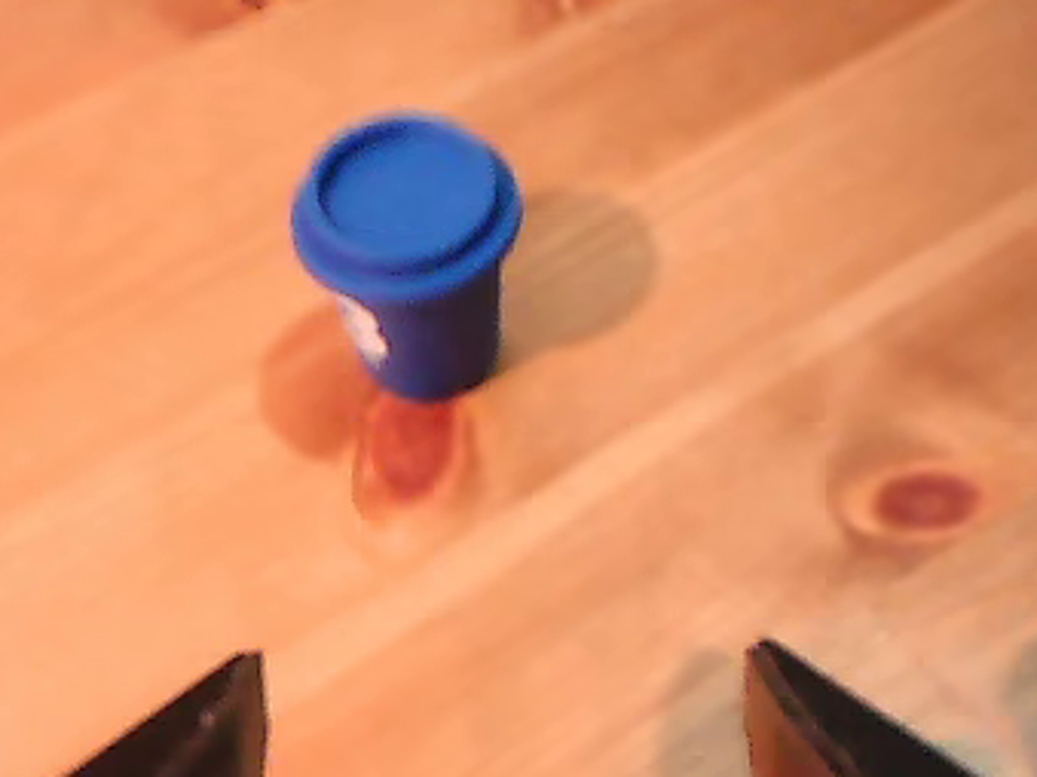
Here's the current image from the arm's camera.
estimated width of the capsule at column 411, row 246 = 3.4 cm.
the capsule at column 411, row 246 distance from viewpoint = 21.3 cm.
